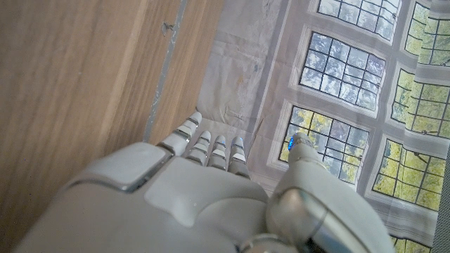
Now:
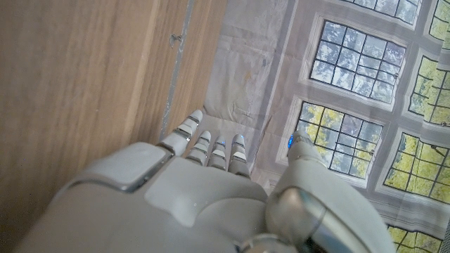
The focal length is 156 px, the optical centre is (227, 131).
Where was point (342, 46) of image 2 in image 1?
[328, 56]
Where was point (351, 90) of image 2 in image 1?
[338, 96]
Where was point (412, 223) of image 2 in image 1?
[401, 229]
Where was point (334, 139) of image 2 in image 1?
[323, 143]
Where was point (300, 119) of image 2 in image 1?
[290, 122]
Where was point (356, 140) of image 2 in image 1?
[345, 145]
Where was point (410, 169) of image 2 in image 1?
[396, 175]
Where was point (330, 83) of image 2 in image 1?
[319, 89]
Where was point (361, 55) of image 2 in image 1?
[346, 65]
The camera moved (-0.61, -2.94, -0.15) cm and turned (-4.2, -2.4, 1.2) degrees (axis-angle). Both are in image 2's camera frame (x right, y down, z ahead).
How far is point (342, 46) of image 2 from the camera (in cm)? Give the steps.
In image 1: (328, 56)
Lens distortion: small, but non-square pixels can throw off triangulation
Depth: about 46.8 cm
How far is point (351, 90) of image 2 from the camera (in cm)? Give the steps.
In image 1: (338, 96)
Lens distortion: small
Corrected for the turn = (338, 96) rotated by (4.2, 2.4, -1.2) degrees = (350, 80)
Shift in y = 80 - 90 = -10 px
Pixels from centre = 80 - 131 = -51 px
Depth = (focal length * move down - pixels from centre * move ahead) / shift = (156 * (-2.94) - (-51) * (-0.15)) / (-10) = (-458.64 - 7.65) / (-10) = -466.29 / (-10) = 46.6 cm
